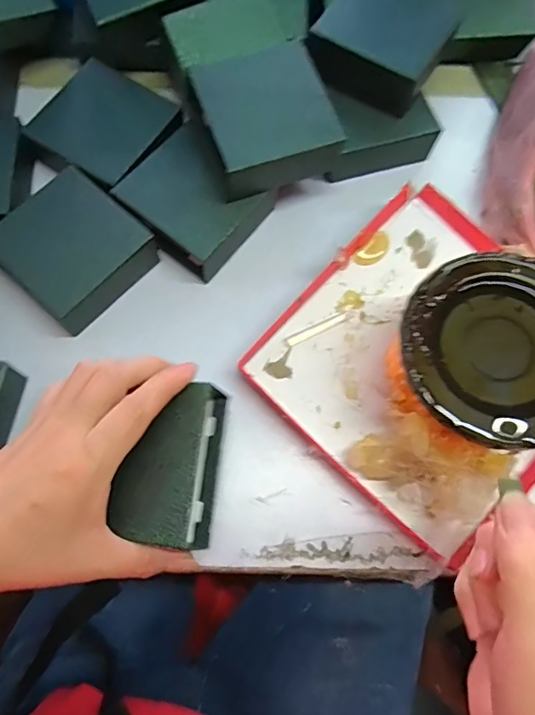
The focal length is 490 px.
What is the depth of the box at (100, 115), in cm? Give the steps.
Endpoints: (58, 92), (152, 149)
True size ≈ 9.0 cm
Size in the image = √((152 − 58)² + (149 − 92)²) = 110 px
Distance = focal length × true size ÷ size in the image = 490 × 9.0 ÷ 110 = 40.1 cm
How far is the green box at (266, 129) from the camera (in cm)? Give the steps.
Endpoints: (238, 56), (284, 186)
True size ≈ 10.2 cm
Size in the image = √((284 − 238)² + (186 − 56)²) = 138 px
Distance = focal length × true size ÷ size in the image = 490 × 10.2 ÷ 138 = 36.2 cm
